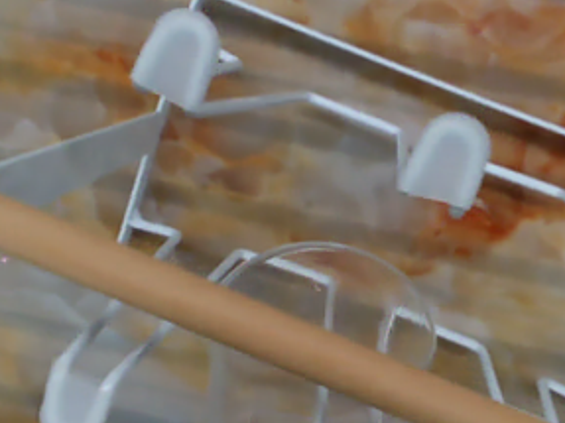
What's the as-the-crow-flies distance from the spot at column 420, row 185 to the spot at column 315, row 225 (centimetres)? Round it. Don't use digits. eighteen centimetres
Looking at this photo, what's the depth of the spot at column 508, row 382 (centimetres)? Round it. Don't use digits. forty-one centimetres
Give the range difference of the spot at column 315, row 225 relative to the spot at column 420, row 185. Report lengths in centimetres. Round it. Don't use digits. eighteen centimetres
